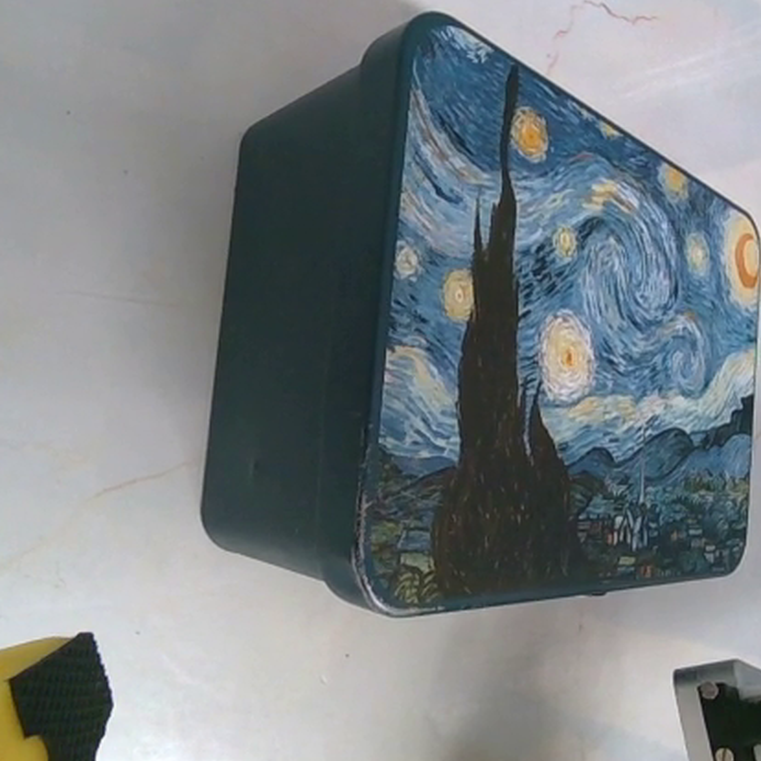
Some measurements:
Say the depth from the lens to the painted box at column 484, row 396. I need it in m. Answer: Around 0.163 m
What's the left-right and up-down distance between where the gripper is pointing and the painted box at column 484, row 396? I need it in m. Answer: Right 0.007 m, then up 0.003 m
